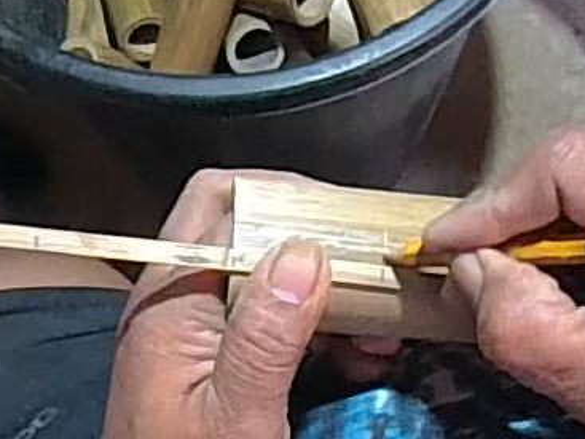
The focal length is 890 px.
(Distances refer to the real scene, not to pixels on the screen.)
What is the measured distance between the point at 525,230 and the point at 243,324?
0.279 ft

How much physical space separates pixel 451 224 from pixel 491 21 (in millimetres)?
938

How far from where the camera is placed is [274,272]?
0.852 feet

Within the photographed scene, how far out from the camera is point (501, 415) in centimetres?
28.1

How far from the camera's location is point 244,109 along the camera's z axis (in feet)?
1.841

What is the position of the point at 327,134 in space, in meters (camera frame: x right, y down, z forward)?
(0.028, -0.068, 0.715)

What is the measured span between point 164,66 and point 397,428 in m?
0.531

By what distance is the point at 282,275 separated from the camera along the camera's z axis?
0.260 m

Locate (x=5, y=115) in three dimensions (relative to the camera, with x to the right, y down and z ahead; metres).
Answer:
(-0.335, -0.121, 1.039)

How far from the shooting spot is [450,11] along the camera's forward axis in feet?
1.820

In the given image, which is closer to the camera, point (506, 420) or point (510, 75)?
point (506, 420)

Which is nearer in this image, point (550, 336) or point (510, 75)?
point (550, 336)

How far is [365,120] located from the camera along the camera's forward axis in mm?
714

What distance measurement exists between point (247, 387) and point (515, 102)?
0.910 metres

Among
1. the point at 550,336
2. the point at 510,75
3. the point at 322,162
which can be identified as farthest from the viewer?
the point at 510,75

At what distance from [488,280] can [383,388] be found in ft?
0.284

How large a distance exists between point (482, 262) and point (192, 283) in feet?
0.296

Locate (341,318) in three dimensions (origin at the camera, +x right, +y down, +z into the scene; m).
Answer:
(0.015, 0.031, 0.279)

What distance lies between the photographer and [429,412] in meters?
0.288

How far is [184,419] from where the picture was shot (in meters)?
0.264

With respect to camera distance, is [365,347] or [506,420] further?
[365,347]

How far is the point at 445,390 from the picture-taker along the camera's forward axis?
11.53 inches

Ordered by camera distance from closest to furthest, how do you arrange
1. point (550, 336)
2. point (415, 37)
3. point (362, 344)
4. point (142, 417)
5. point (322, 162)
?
point (550, 336) → point (142, 417) → point (362, 344) → point (415, 37) → point (322, 162)
